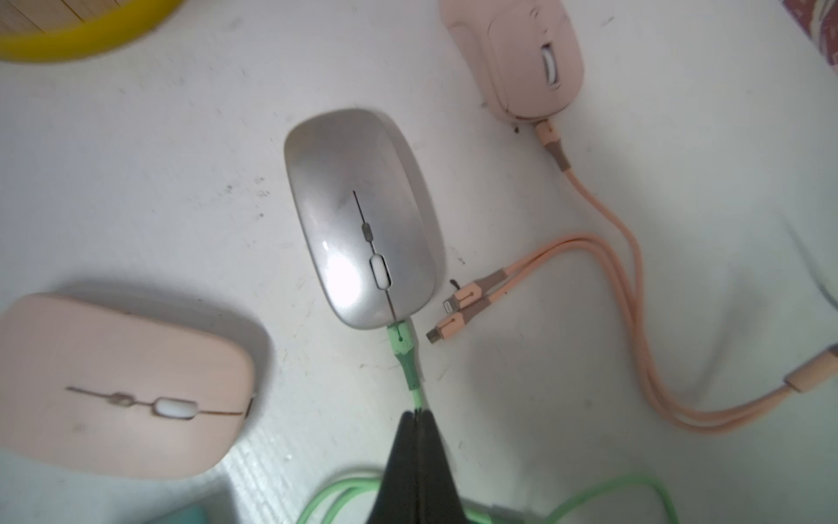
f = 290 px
[INFO] sideways alignment to the plug at x=401, y=341: Left 9 millimetres.
[INFO] alignment offset from the gripper's centerline to the silver mouse at x=363, y=218: Left 27 millimetres, up 40 millimetres.
[INFO] gripper approach offset of the plug at x=401, y=341: 56 millimetres.
[INFO] the silver mouse at x=363, y=218 distance along gripper axis: 75 millimetres.
